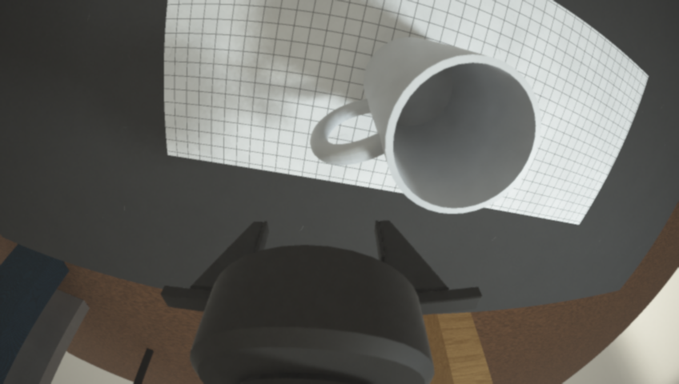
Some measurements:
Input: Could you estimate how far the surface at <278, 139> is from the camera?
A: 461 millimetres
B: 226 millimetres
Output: B: 226 millimetres
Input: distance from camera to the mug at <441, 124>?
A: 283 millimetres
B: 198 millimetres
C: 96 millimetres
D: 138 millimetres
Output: B: 198 millimetres
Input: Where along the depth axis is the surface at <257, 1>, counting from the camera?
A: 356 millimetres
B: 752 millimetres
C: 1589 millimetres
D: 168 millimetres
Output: D: 168 millimetres
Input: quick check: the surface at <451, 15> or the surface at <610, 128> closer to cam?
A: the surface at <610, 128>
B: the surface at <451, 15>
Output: B: the surface at <451, 15>
